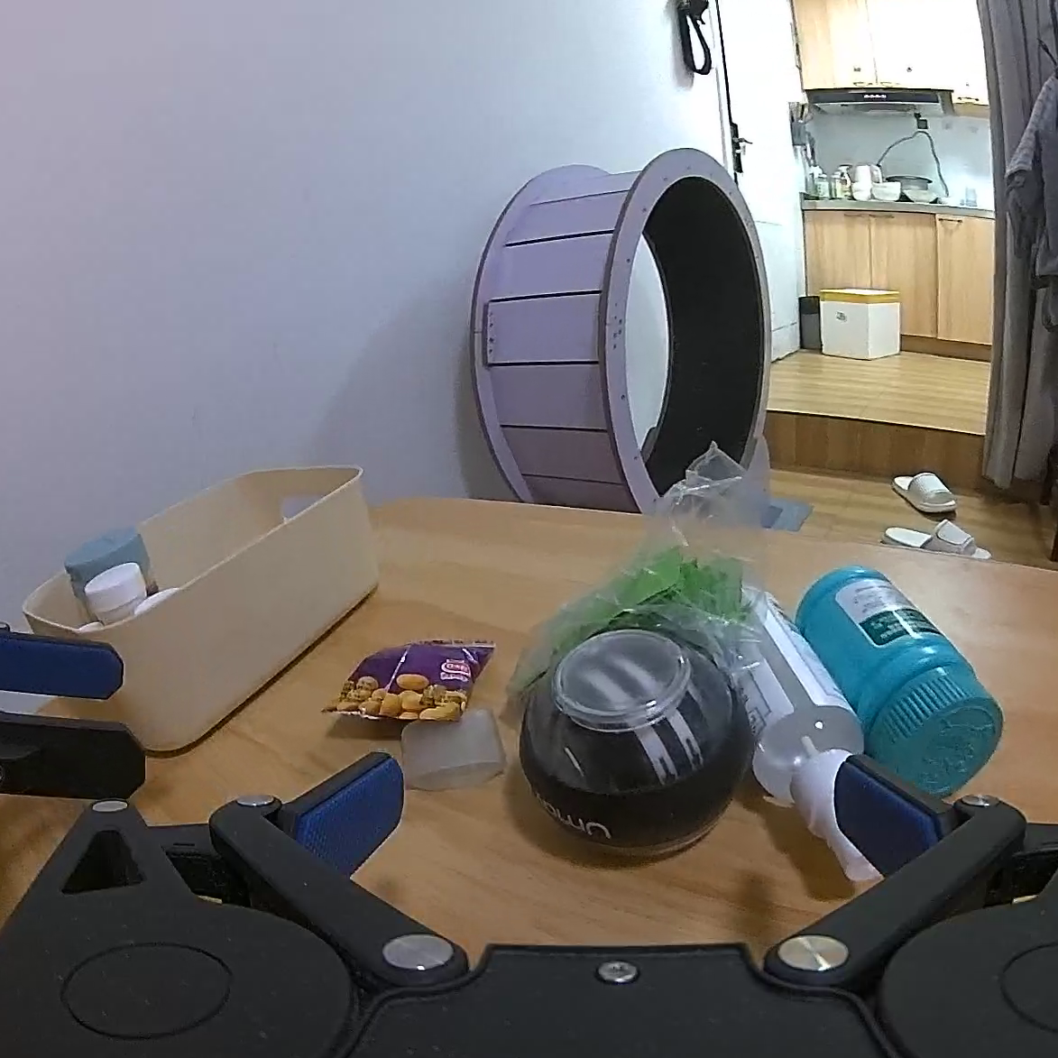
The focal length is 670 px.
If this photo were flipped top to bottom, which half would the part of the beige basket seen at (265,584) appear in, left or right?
left
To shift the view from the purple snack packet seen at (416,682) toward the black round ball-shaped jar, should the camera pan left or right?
right
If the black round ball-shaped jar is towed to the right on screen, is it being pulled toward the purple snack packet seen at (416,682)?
no
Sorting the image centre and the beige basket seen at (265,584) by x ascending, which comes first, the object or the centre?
the object
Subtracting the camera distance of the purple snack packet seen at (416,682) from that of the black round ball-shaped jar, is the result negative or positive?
negative
